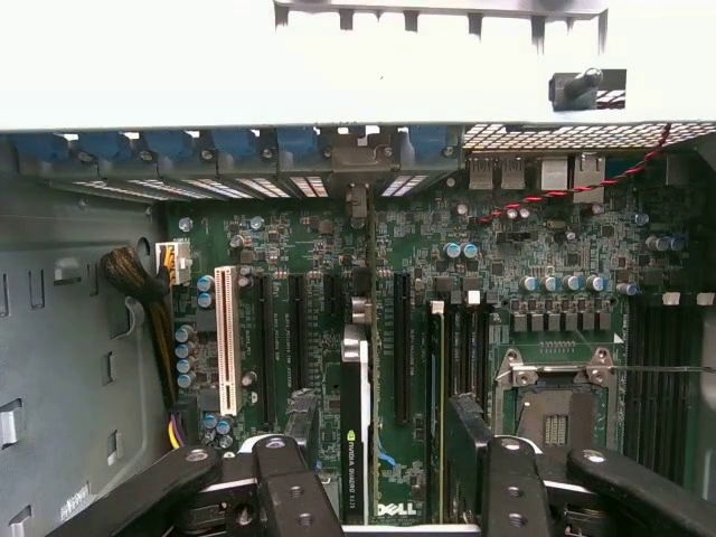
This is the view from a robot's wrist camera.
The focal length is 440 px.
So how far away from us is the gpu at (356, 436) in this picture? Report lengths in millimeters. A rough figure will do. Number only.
196

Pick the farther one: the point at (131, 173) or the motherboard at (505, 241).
motherboard at (505, 241)

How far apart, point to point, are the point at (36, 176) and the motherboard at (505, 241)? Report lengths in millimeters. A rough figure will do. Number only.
223

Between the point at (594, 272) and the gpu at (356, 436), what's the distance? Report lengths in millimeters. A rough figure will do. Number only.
176

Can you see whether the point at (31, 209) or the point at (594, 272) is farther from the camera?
point at (594, 272)

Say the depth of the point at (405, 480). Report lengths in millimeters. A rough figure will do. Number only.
272

